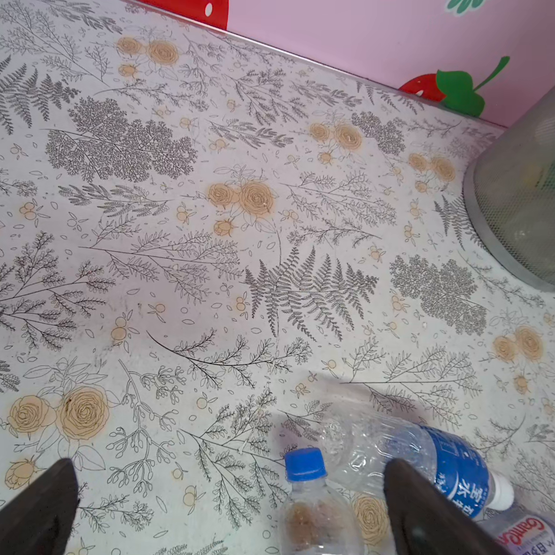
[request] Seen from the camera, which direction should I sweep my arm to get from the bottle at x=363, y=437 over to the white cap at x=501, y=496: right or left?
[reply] right
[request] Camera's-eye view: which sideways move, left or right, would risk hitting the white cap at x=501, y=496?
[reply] right
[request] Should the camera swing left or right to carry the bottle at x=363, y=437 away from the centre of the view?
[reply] left
